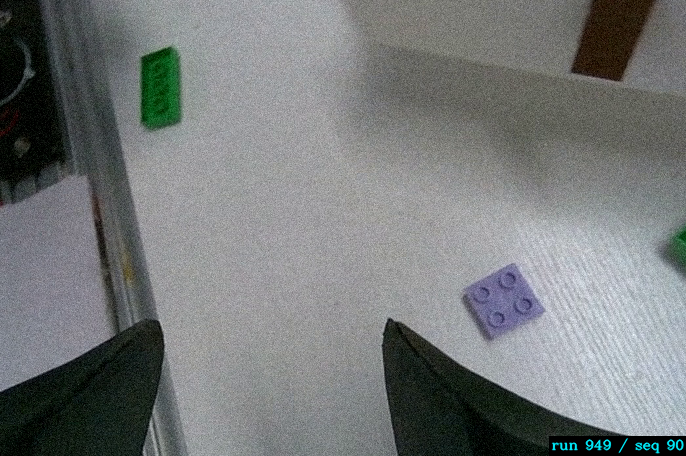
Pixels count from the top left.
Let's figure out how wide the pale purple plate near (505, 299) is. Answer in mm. It measures about 33 mm.
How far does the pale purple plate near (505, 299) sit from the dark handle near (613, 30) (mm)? It comes to 141 mm.
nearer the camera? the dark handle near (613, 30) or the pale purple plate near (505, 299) It's the dark handle.
